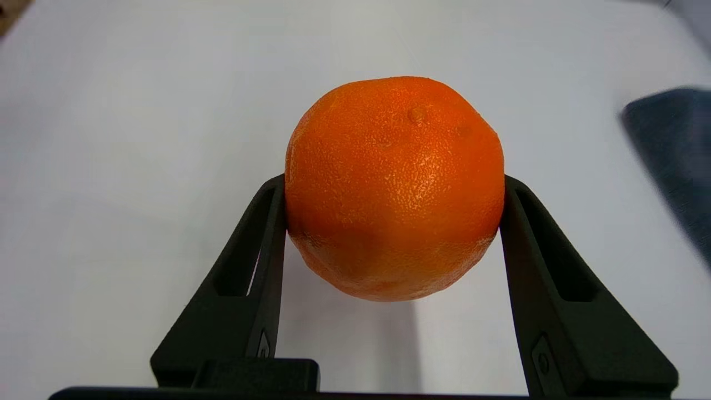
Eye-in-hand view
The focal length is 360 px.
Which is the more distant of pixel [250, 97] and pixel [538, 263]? pixel [250, 97]
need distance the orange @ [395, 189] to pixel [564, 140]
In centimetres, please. 24.7cm
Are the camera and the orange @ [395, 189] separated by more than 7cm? yes
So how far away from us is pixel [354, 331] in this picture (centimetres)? 18.2cm
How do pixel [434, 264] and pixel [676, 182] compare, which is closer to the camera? pixel [434, 264]
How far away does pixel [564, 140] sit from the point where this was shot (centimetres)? 28.2cm
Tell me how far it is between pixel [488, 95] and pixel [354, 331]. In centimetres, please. 22.4cm
